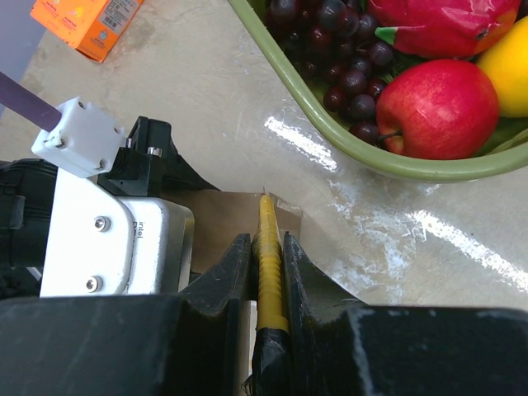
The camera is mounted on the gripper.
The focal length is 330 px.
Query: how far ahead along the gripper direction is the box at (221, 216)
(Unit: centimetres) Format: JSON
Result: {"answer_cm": 6.0}
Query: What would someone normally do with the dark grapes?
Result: They are normally eaten as a snack or dessert.
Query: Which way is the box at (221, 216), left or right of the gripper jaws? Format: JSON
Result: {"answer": "left"}
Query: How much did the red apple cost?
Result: The photo can't tell.
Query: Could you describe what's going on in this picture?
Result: A robot gripper with black fingers is seen from above, with a yellow and black item between its fingers, over a worn, pale surface. A green container at the upper right holds dark grapes, a red apple and other colourful fruit. An orange box with a barcode label sits at the upper left, and white and black mechanical parts are on the left.
